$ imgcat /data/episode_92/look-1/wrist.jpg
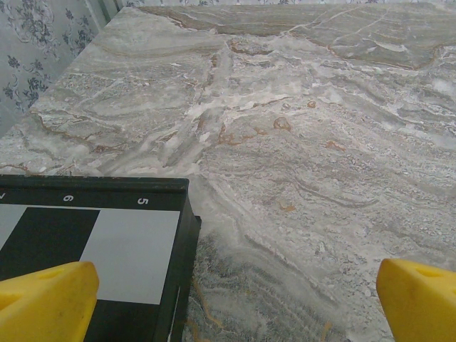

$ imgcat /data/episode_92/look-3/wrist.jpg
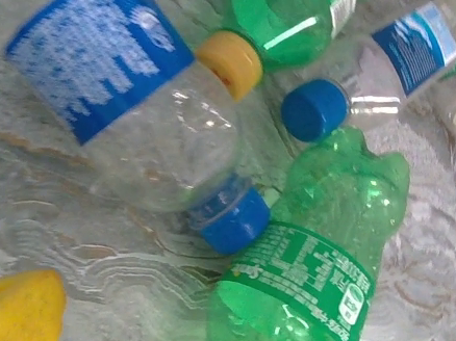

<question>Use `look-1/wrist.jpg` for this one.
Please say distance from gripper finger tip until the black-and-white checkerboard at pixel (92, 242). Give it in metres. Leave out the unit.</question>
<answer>0.071</answer>
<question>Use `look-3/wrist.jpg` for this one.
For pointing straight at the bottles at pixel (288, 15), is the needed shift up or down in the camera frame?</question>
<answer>up</answer>
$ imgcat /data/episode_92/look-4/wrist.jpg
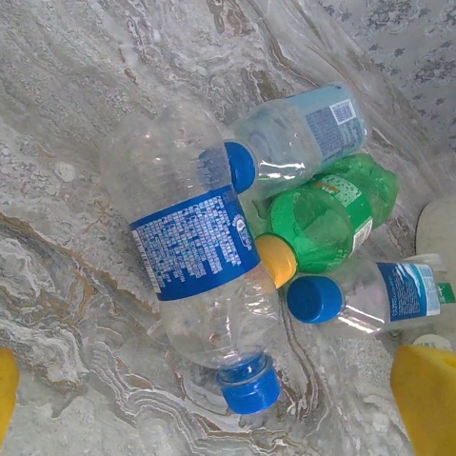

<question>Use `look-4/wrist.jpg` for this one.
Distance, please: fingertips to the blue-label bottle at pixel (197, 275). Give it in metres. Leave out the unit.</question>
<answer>0.076</answer>
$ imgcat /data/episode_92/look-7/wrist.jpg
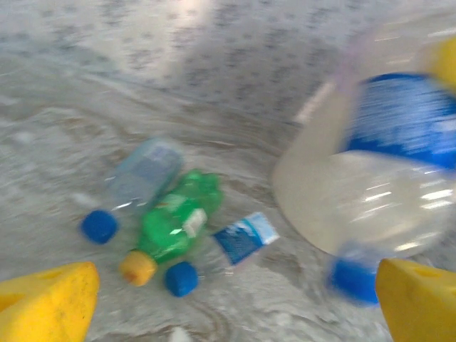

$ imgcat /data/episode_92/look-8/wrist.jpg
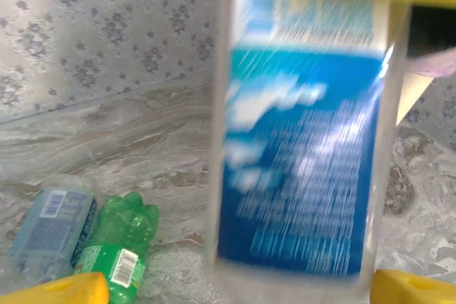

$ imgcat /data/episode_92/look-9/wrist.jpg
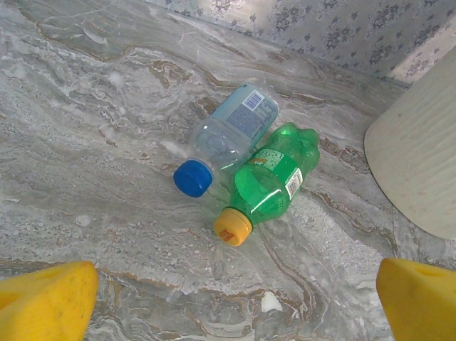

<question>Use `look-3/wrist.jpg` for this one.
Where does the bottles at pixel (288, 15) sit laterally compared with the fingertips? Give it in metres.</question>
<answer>right by 0.011</answer>
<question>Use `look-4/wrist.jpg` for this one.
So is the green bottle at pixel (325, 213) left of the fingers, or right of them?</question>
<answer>right</answer>
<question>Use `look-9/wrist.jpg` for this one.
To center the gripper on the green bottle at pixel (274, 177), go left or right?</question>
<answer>right</answer>
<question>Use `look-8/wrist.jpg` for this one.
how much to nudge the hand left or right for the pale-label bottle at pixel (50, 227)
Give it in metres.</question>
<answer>left by 0.173</answer>
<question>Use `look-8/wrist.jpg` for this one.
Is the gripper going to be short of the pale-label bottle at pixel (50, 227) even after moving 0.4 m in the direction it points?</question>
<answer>No.</answer>
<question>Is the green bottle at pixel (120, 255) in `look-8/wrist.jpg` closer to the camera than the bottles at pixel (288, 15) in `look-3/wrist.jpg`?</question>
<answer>No.</answer>
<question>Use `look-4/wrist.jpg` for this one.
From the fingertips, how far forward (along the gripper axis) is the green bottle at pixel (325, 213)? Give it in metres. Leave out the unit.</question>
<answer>0.143</answer>
